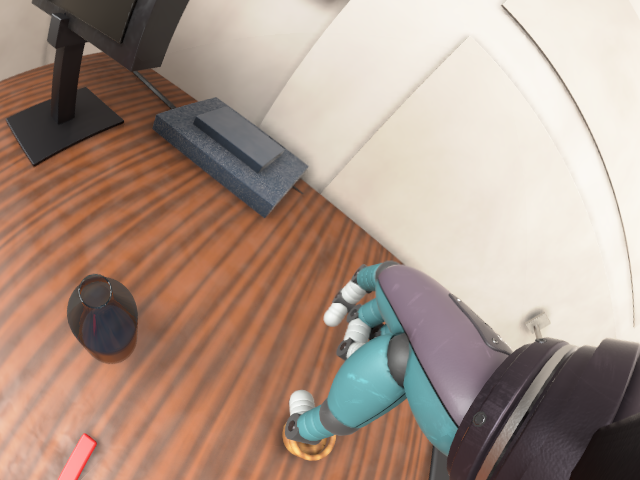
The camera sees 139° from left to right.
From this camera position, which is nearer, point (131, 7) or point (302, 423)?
point (302, 423)

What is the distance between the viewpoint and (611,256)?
22.88 inches

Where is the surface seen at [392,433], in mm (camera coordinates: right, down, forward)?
(153, 410, 440)

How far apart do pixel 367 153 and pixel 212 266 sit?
0.50 meters

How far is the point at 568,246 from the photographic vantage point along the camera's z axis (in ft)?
2.07

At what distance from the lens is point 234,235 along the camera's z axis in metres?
0.52

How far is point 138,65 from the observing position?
0.796 feet

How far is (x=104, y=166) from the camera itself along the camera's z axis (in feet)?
1.30

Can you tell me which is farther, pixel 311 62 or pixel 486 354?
pixel 311 62

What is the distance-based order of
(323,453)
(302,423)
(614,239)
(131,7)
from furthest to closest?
(614,239) → (323,453) → (131,7) → (302,423)

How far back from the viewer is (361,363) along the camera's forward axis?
0.302ft

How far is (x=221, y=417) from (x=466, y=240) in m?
0.80

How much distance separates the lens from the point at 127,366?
0.864 feet

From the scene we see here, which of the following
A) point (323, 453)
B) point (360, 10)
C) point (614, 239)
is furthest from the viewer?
point (614, 239)

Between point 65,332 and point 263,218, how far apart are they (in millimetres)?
464

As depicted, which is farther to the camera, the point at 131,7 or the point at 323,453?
the point at 323,453

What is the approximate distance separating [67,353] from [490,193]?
97.9 cm

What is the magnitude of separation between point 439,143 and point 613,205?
72.2cm

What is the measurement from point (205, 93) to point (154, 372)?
860mm

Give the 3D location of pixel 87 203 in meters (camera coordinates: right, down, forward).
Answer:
(-0.414, -0.065, 0.339)

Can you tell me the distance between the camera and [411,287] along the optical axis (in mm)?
108

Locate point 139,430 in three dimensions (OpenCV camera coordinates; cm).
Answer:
(-23.4, 24.7, 22.1)

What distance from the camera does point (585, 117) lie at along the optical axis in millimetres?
408
